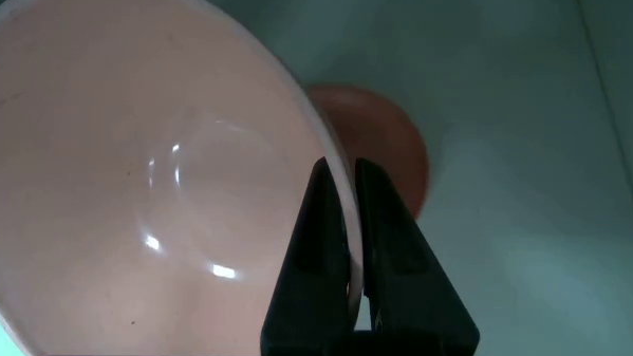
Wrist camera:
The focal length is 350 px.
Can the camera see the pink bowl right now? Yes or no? yes
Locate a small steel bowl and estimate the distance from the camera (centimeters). There isn't a small steel bowl in this view.
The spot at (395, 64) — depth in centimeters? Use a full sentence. Along the camera's viewing axis, the spot at (395, 64) is 31.3 centimetres out.
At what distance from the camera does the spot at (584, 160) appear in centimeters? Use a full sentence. The spot at (584, 160) sits 25.5 centimetres from the camera.
